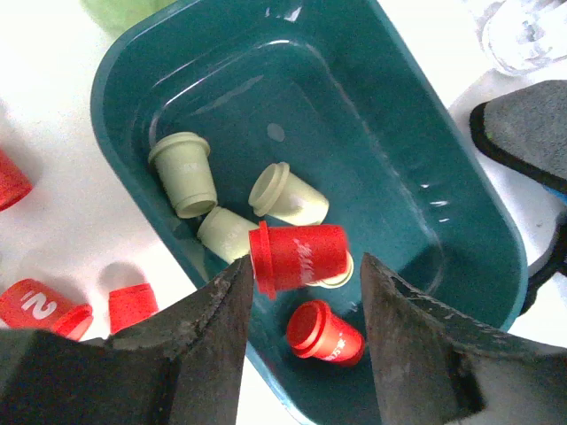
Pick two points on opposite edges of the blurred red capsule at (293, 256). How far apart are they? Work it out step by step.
Real size: about 4.1 cm
Edge pixels: (251, 262), (348, 249)
Size in pixels = sqrt((348 - 251)^2 + (262 - 249)^2) = 98 px
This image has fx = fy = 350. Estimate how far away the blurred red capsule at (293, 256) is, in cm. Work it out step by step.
Depth = focal length * real size / size in pixels = 350 * 4.1 / 98 = 14.6 cm
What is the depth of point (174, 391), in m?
0.062
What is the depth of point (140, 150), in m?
0.201
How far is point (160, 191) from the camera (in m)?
0.200
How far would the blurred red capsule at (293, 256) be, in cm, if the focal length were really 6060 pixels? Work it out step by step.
Depth = focal length * real size / size in pixels = 6060 * 4.1 / 98 = 253.5 cm
